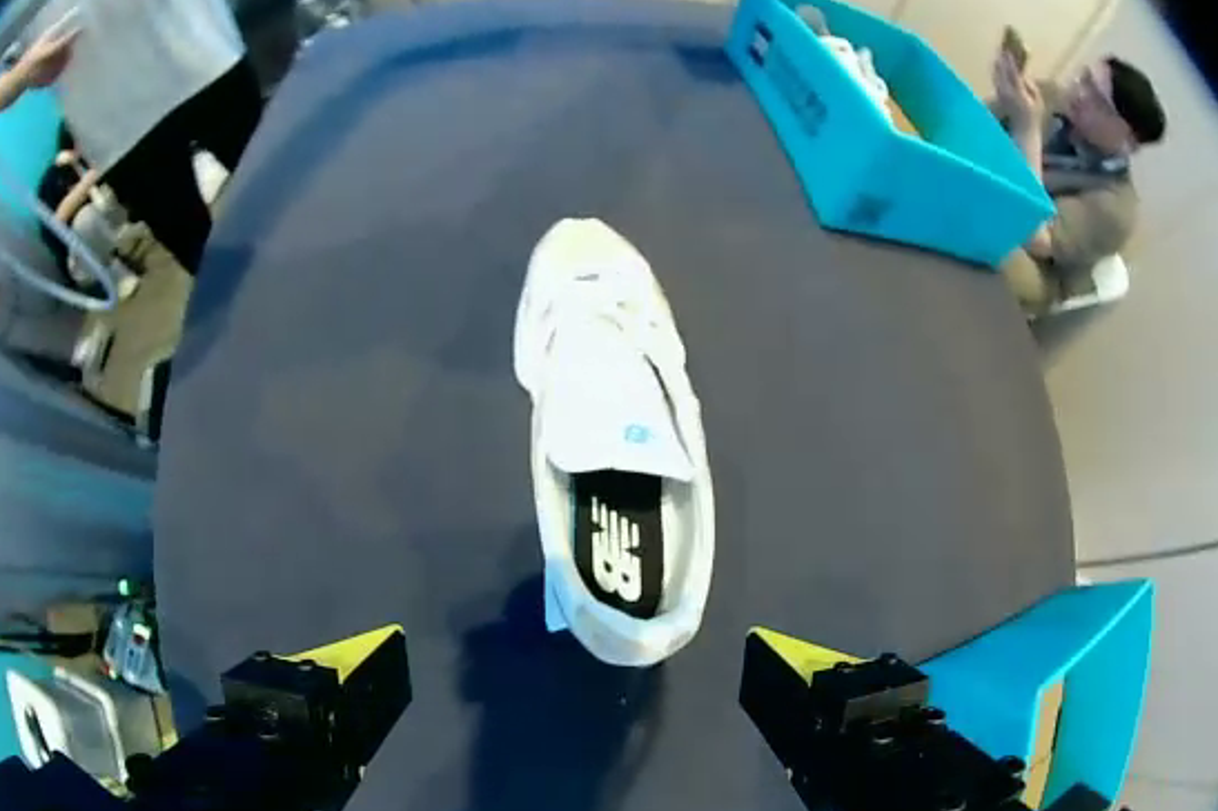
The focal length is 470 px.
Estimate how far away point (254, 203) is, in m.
0.364
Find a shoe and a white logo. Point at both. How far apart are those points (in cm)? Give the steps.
Shoe: pixel (622, 484), depth: about 27.9 cm
White logo: pixel (617, 535), depth: about 27.3 cm
Difference in the image plane: about 3.0 cm
Depth difference = 27.9 - 27.3 = 0.6 cm
Distance = sqrt(difference in the image plane^2 + depth difference^2) = sqrt(3.0^2 + 0.6^2) = 3.1 cm
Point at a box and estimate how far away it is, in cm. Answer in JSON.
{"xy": [925, 168], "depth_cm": 26.0}
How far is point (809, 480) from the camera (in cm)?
32.0
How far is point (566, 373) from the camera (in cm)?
22.4
